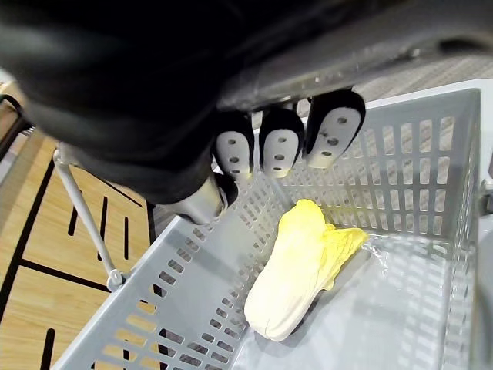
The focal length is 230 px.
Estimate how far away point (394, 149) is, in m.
0.217
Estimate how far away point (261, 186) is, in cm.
31.9
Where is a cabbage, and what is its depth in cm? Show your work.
Location: (300, 269)
Edge pixels: (251, 327), (328, 223)
Size in the image = √((328 - 251)² + (327 - 223)²) = 129 px
Physical size ≈ 16.5 cm
Depth = focal length · physical size / size in the image = 230 · 16.5 / 129 = 29.4 cm
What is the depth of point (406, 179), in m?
0.231
